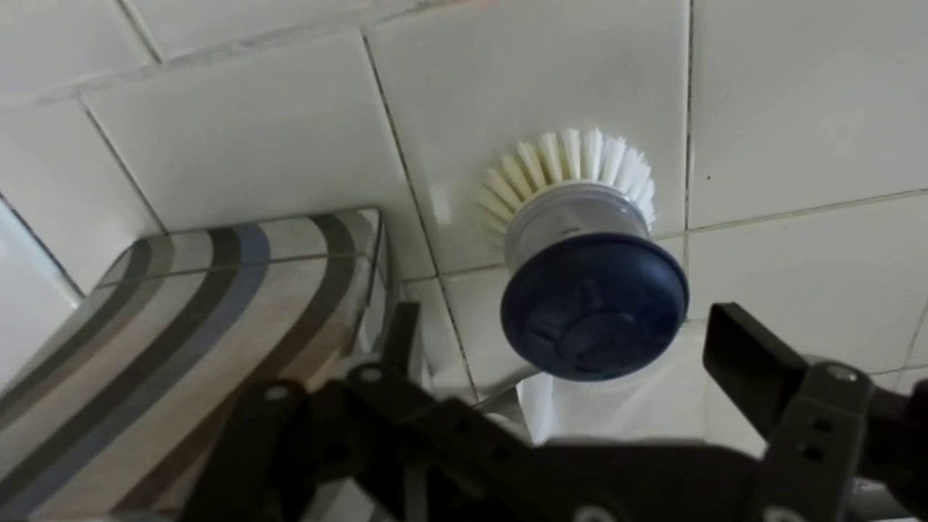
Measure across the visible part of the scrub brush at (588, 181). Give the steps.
Real size ~ 6.7 cm
Endpoints: (483, 190), (649, 176)
Size in the image = sqrt((649 - 483)**2 + (190 - 176)**2) = 167 px
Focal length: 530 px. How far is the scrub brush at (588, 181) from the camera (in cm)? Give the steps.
Distance from the camera = focal length * real size / size in the image = 530 * 6.7 / 167 = 21.3 cm
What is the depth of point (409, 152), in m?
0.21
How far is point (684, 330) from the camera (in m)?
0.26
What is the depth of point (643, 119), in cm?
20.1
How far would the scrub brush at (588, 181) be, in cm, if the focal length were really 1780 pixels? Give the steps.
Distance from the camera = focal length * real size / size in the image = 1780 * 6.7 / 167 = 71.4 cm
